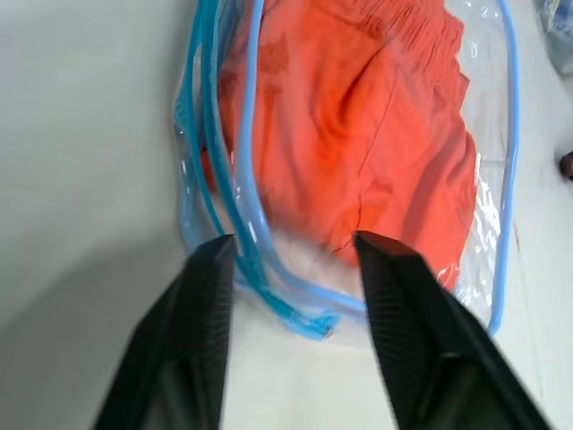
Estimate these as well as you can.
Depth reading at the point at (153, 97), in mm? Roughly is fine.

roughly 142 mm

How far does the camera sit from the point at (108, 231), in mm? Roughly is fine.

roughly 121 mm

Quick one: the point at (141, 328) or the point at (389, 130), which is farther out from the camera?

the point at (389, 130)

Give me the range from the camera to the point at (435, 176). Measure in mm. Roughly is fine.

roughly 170 mm

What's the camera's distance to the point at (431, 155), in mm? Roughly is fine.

roughly 173 mm

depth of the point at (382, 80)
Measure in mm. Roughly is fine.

roughly 153 mm

